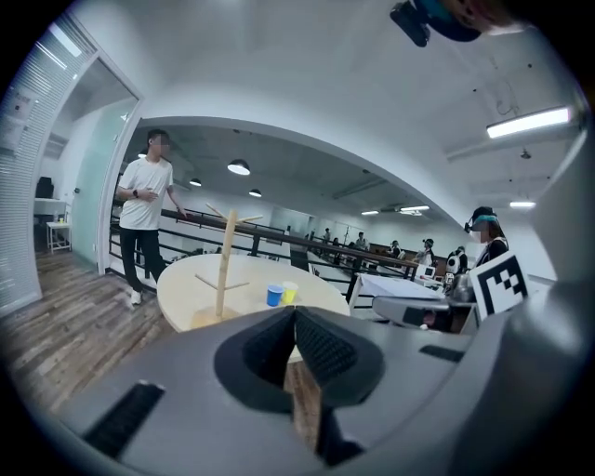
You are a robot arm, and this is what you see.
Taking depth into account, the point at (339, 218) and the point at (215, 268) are 5499 millimeters apart.
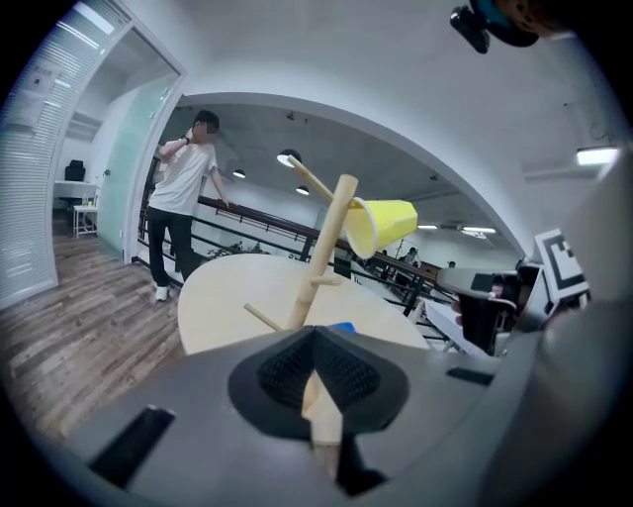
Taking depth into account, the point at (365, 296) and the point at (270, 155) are 5242 millimeters apart.
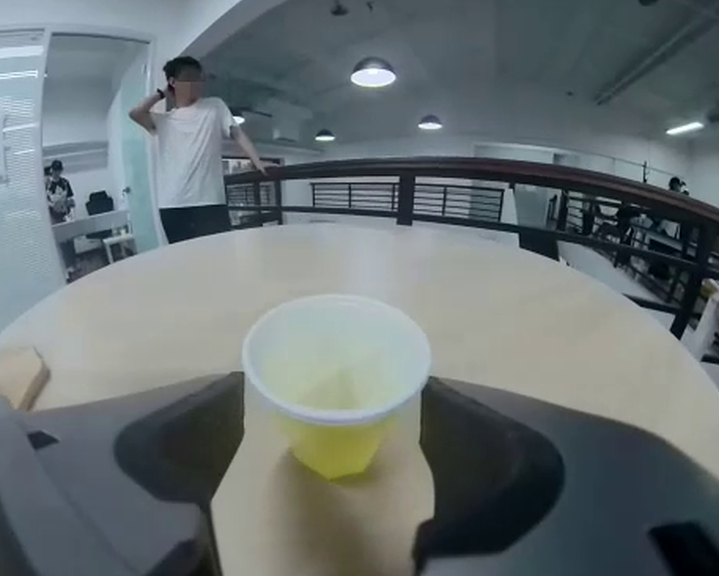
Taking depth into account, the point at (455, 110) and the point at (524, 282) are 5283 millimeters apart.
